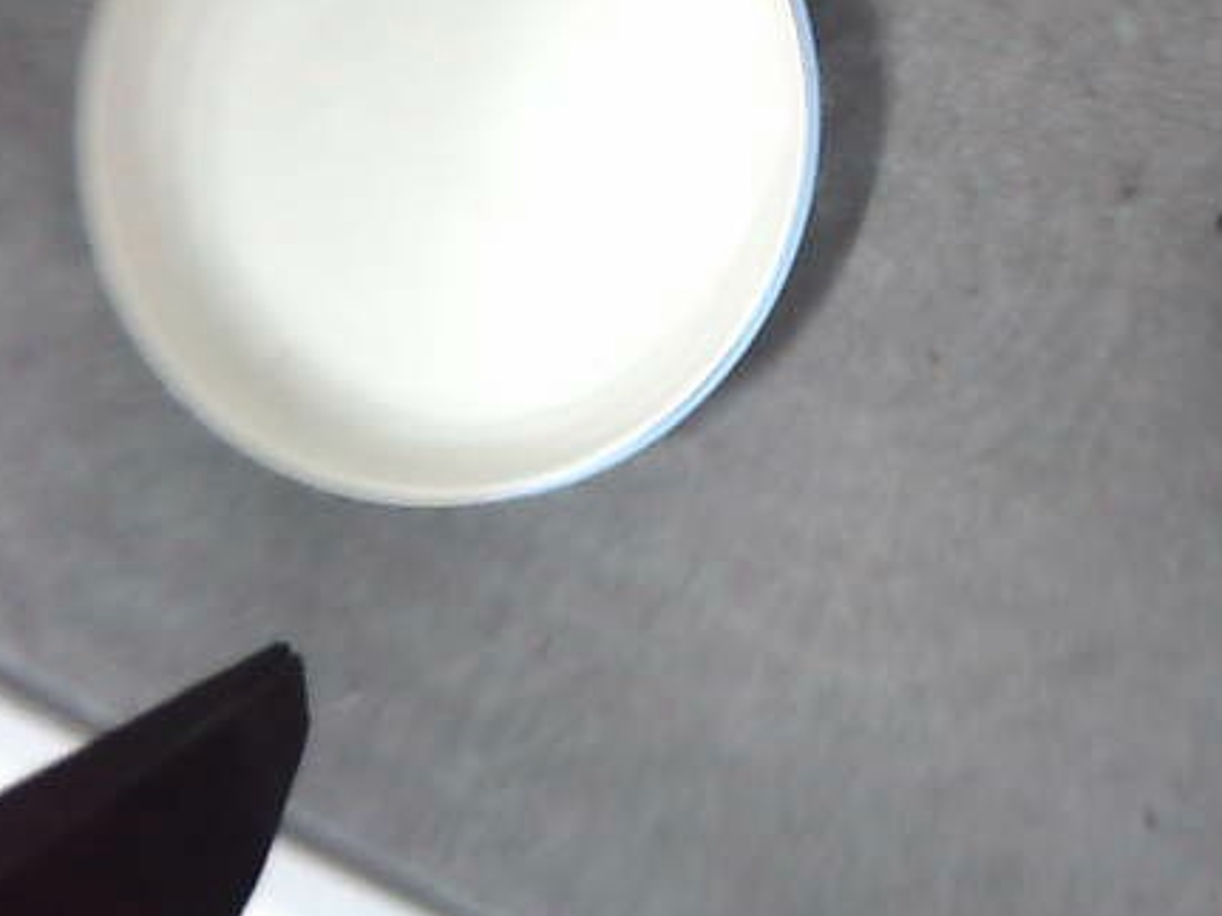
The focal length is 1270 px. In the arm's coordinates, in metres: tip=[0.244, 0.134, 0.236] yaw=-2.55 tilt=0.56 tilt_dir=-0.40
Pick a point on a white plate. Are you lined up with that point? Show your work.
White plate: at (446, 112)
Where the gripper would land: (1045, 567)
Gap right in the image ≈ -0.163 m
Gap up in the image ≈ 0.124 m
Image right, in the arm's axes = (cos(yaw), sin(yaw)) = (cos(-2.55), sin(-2.55)) = (-0.830, -0.558)
Image up, in the arm's axes = (-sin(yaw), cos(yaw)) = (0.558, -0.830)
Move = gap right × image right + gap up × image up = -0.163 × (-0.830, -0.558) + 0.124 × (0.558, -0.830) = (0.204, -0.012) m
Goal = tip + move = (0.244, 0.134) + (0.204, -0.012) = (0.448, 0.122) m
Length of the move = √(0.204² + (-0.012)²) = 0.204 m
Lined up (within 0.02 m)? 0.204 ≥ 0.02, so no
